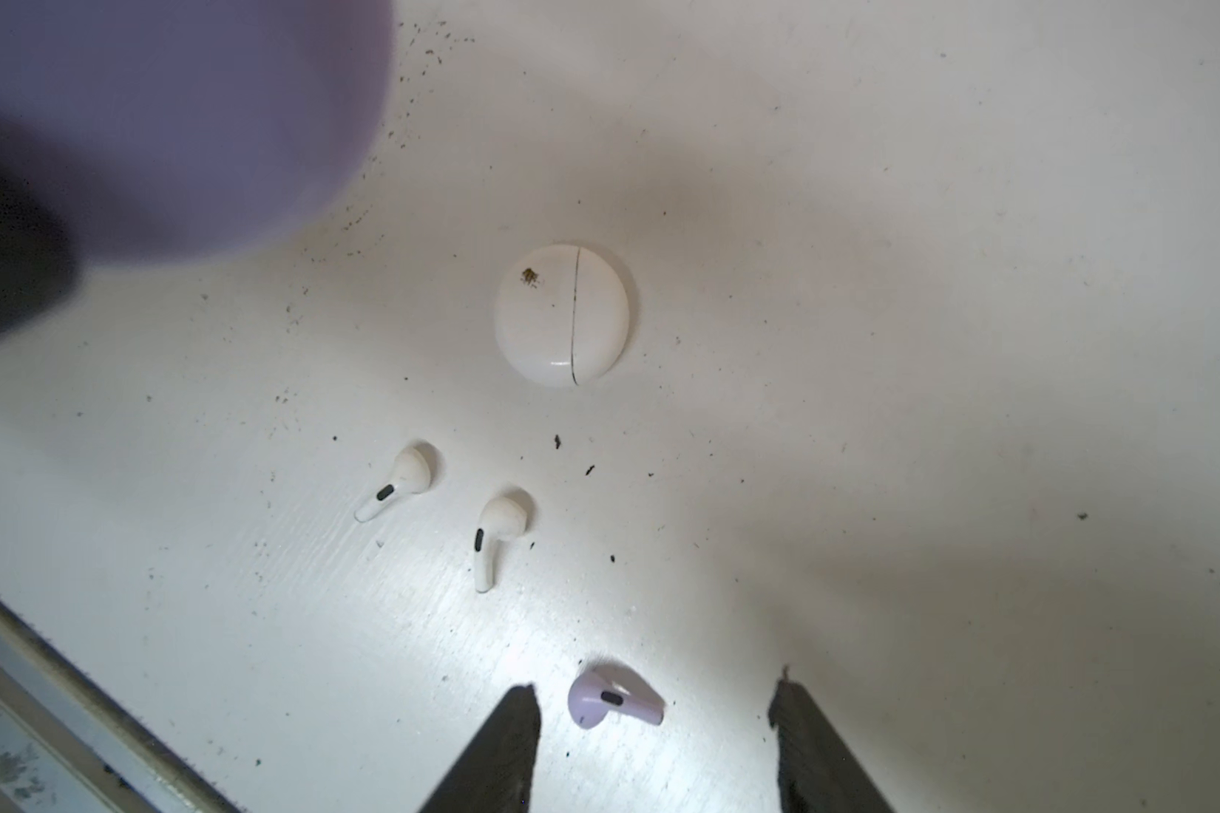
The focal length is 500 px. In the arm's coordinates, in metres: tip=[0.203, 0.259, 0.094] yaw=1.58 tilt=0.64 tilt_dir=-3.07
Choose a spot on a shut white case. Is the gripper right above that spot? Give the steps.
Shut white case: at (563, 314)
Going straight down, the gripper lands at: (659, 622)
Offset right in the image: about -0.032 m
Offset up in the image: about 0.100 m
Image right, in the arm's axes = (cos(yaw), sin(yaw)) = (cos(1.58), sin(1.58)) = (-0.009, 1.000)
Image up, in the arm's axes = (-sin(yaw), cos(yaw)) = (-1.000, -0.009)
Move = offset right * image right + offset up * image up = -0.032 * (-0.009, 1.000) + 0.100 * (-1.000, -0.009) = (-0.100, -0.033) m
New position = tip + move = (0.203, 0.259) + (-0.100, -0.033) = (0.103, 0.226) m
Distance to move = sqrt((-0.100)^2 + (-0.033)^2) = 0.105 m
Lined up (within 0.02 m)? 0.105 >= 0.02, so no
